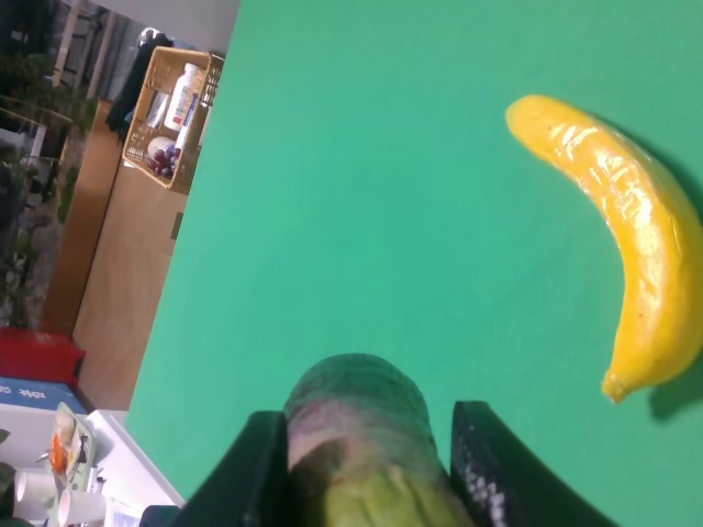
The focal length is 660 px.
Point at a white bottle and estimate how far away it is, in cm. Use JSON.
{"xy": [177, 114], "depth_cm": 108.7}
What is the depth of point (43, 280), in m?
2.637
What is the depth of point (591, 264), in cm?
35.1
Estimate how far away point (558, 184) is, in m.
0.380
